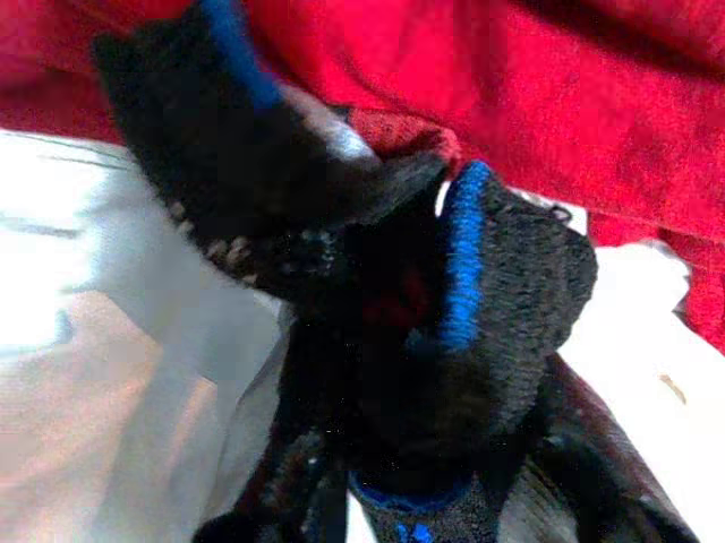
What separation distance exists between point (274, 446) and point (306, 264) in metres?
0.023

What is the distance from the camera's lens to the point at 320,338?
0.064 m

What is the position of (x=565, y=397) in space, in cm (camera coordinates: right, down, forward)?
(2.6, 1.7, 5.7)

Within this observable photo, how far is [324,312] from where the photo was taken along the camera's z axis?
0.062 m

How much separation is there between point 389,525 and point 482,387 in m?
0.026

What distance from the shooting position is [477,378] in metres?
0.054

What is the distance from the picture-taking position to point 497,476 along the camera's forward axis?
0.199 feet

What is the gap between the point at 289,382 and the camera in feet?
0.196

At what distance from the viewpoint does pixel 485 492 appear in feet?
0.203

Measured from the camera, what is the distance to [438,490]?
0.204 ft

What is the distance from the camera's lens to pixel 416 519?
0.063 metres

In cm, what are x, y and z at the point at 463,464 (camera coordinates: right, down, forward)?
(1.4, 2.7, 6.1)

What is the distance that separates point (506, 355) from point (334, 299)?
0.023m

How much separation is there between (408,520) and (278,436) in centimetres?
2.3

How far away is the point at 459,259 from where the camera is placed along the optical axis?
0.054 metres

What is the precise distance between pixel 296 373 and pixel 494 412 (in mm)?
26

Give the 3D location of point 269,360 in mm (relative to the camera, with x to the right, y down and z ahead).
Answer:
(-14, 14, 67)
